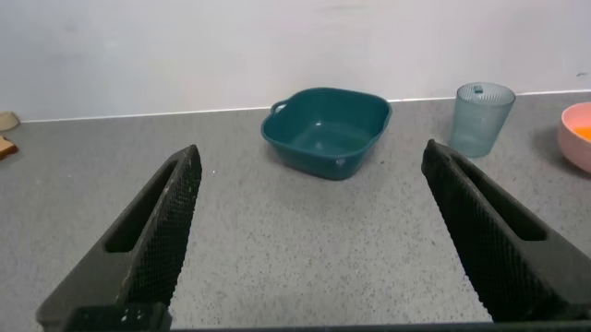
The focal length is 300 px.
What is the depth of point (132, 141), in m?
0.719
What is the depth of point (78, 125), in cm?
82.2
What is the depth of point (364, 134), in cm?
60.4
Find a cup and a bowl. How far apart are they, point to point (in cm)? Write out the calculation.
Cup: at (481, 119), depth ≈ 47.5 cm
Bowl: at (576, 136), depth ≈ 43.1 cm
Gap across the image ≈ 11.5 cm
Depth gap = 47.5 − 43.1 = 4.4 cm
Straight-line distance = √(gap across the image² + depth gap²) = √(11.5² + 4.4²) = 12.3 cm
